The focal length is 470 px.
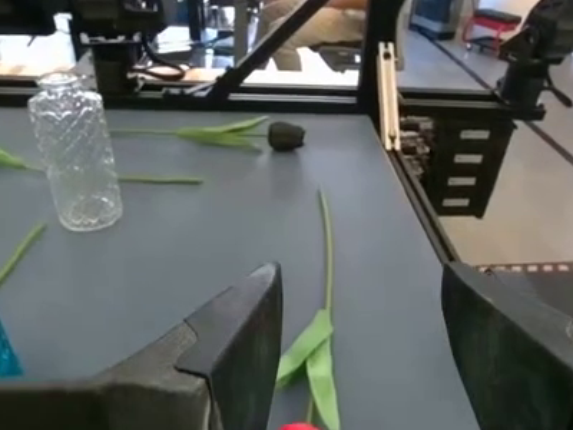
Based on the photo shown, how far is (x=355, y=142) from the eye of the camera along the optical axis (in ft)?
1.957

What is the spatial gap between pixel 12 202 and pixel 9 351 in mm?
218

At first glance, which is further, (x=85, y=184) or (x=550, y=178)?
(x=550, y=178)

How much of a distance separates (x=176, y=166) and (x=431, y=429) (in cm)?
37.3

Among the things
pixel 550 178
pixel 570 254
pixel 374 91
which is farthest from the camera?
pixel 550 178

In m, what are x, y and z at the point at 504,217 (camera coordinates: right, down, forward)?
(0.930, 0.009, 1.907)

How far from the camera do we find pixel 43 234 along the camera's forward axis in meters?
0.425

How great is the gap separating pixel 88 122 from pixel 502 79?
0.600 m

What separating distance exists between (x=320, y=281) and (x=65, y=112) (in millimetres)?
242

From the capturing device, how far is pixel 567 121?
9.215ft

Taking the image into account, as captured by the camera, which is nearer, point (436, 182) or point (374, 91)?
point (374, 91)

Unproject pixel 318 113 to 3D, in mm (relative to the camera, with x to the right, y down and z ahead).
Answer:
(47, -145, 663)

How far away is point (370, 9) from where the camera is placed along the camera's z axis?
0.590m

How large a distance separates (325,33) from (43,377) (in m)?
2.044

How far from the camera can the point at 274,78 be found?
0.715 m

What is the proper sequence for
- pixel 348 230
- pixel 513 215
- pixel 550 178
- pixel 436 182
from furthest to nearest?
pixel 550 178 > pixel 513 215 > pixel 436 182 > pixel 348 230

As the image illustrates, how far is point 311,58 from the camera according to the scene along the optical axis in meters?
2.140

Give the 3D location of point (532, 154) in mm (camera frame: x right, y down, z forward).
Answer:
(1345, -333, 2433)

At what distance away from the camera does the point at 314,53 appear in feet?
7.027

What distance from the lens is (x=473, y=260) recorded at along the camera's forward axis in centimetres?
166.0

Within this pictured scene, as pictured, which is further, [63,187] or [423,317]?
[63,187]

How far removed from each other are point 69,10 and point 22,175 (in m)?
0.319

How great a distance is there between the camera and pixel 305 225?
0.447 m
